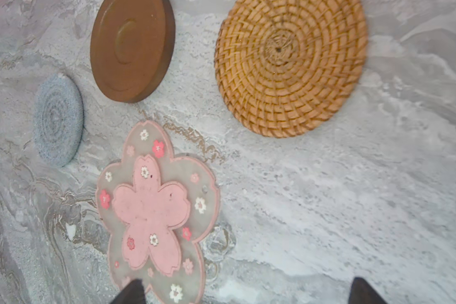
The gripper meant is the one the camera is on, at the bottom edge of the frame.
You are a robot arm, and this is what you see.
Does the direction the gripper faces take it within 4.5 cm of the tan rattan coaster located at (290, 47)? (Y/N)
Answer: N.
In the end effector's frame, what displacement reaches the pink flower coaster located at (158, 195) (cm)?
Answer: 7.3 cm to the left; 6.8 cm down; 13.7 cm forward.
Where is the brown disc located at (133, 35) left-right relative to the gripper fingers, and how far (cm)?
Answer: 10.2 cm to the left.
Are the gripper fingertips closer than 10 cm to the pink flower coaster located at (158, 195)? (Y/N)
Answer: N.
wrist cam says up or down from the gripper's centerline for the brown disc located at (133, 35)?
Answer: Up.
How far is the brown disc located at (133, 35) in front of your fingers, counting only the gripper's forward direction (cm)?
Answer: 21.5 cm.
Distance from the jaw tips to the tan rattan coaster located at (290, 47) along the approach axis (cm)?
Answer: 12.8 cm.
